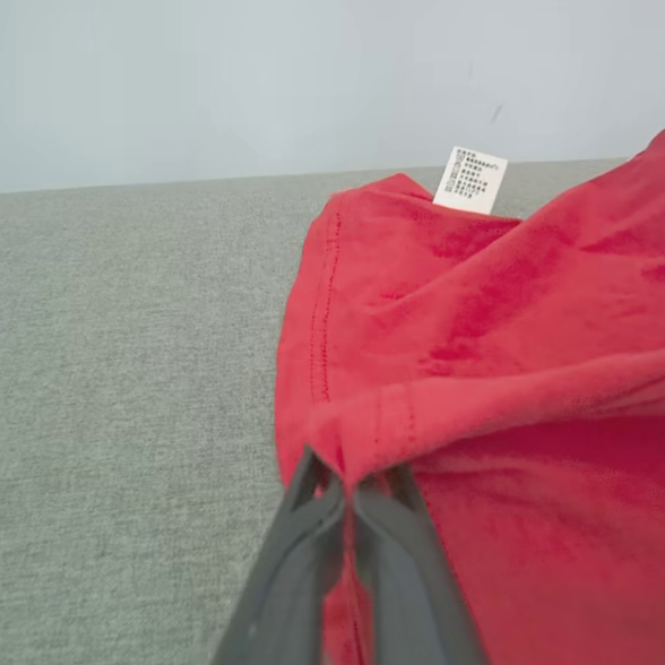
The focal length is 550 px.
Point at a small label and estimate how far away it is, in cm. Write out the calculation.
Position in the image: (474, 170)
Edges: (461, 209), (480, 153)
Apparent size = √((480 − 461)² + (209 − 153)²) = 59 px
Real size ≈ 2.8 cm
Depth = focal length × real size / apparent size = 550 × 2.8 / 59 = 26.1 cm
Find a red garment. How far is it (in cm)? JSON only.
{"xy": [655, 320], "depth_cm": 21.2}
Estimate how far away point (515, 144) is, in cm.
52.3
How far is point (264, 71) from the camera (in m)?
0.452
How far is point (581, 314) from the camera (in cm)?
21.7
